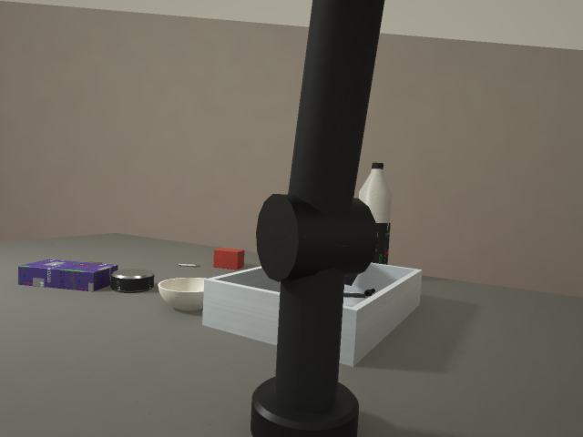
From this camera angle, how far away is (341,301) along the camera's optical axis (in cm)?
36.3

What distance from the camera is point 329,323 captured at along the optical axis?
1.155ft

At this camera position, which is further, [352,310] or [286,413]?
[352,310]

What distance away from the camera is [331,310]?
0.352 meters

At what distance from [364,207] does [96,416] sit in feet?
1.054

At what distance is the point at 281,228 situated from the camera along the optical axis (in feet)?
1.124

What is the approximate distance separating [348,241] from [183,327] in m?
0.404

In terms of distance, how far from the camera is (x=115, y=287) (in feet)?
2.720

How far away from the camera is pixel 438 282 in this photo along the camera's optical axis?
3.626 feet

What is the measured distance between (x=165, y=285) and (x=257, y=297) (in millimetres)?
246

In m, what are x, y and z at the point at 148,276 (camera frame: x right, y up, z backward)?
(-0.296, -0.120, -0.849)

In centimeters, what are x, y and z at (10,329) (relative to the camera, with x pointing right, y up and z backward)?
(-41.1, -16.2, -59.9)

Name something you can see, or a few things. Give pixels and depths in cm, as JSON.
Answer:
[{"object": "can", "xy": [132, 280], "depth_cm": 82.5}, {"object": "box", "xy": [229, 259], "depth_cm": 112.9}, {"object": "bowl", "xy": [183, 298], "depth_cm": 69.9}]

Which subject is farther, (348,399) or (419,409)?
(419,409)

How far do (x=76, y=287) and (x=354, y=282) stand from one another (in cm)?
58.6

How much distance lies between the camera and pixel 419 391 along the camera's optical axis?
0.477m

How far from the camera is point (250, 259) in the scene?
4.310 feet
